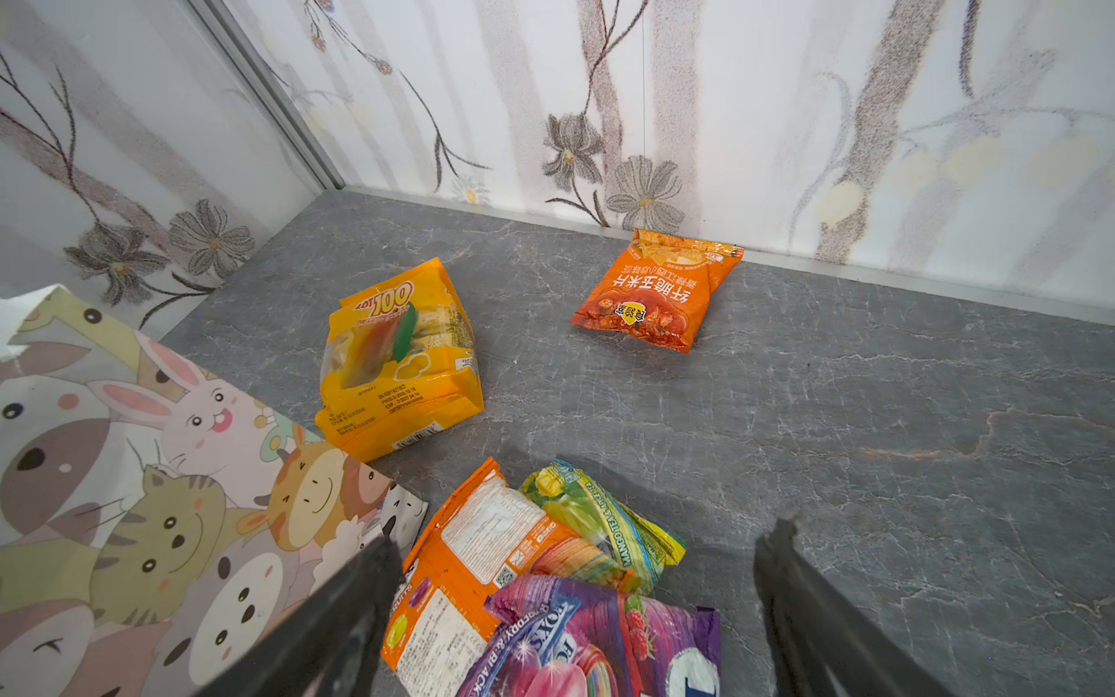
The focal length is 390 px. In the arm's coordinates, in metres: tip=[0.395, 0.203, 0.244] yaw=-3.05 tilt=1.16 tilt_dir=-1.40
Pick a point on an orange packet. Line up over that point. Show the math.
Orange packet: at (652, 296)
Going straight down, the gripper lands at: (623, 623)
Error right in the picture ≈ 0.050 m
Error up in the picture ≈ 0.253 m
Picture right, in the arm's axes = (cos(yaw), sin(yaw)) = (cos(-3.05), sin(-3.05)) = (-0.996, -0.091)
Picture up, in the arm's axes = (-sin(yaw), cos(yaw)) = (0.091, -0.996)
Move = error right × picture right + error up × picture up = 0.050 × (-0.996, -0.091) + 0.253 × (0.091, -0.996) = (-0.027, -0.257) m
Goal = tip + move = (0.395, 0.203) + (-0.027, -0.257) = (0.368, -0.054) m
Length of the move = √((-0.027)² + (-0.257)²) = 0.258 m
Lined up before moving (within 0.02 m)? 0.258 ≥ 0.02, so no
